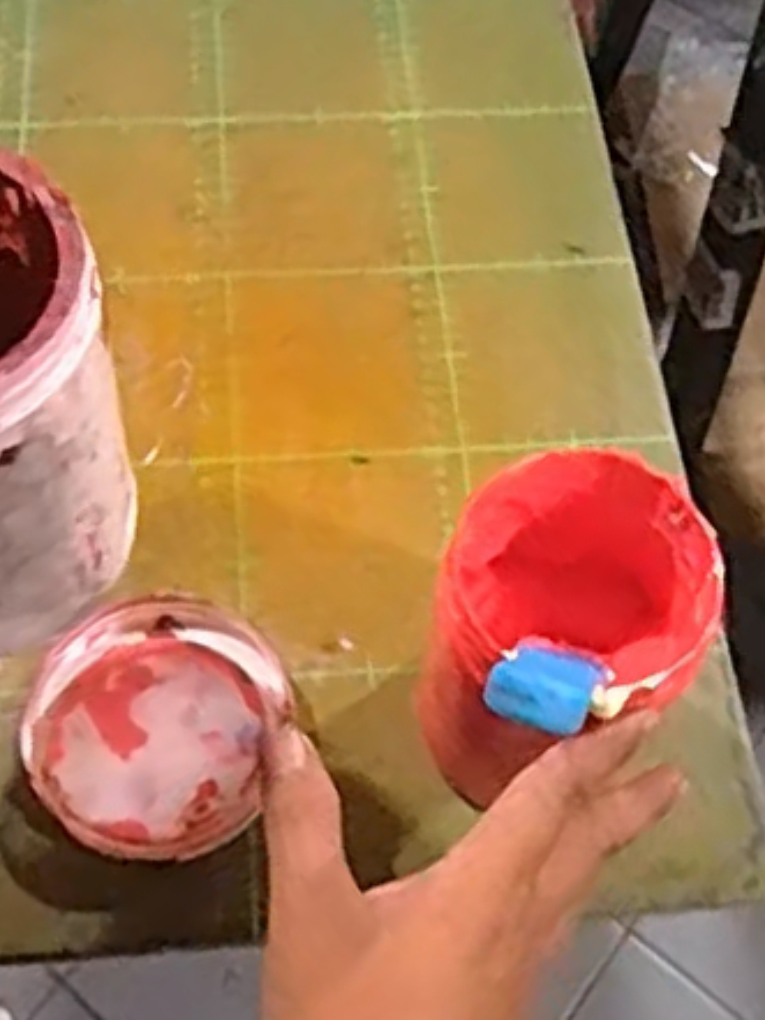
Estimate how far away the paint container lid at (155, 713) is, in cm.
52.0
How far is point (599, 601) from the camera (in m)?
0.432
